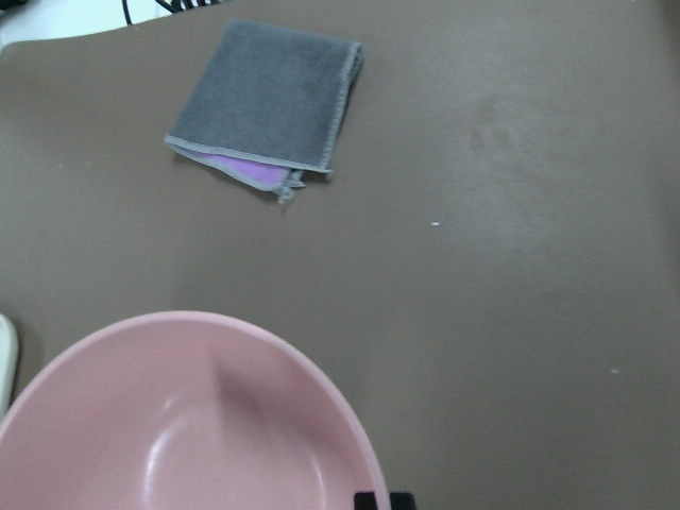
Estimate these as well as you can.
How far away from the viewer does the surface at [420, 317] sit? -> 0.302 metres
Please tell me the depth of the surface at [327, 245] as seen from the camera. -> 0.333 metres
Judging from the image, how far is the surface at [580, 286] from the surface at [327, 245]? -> 0.157 metres
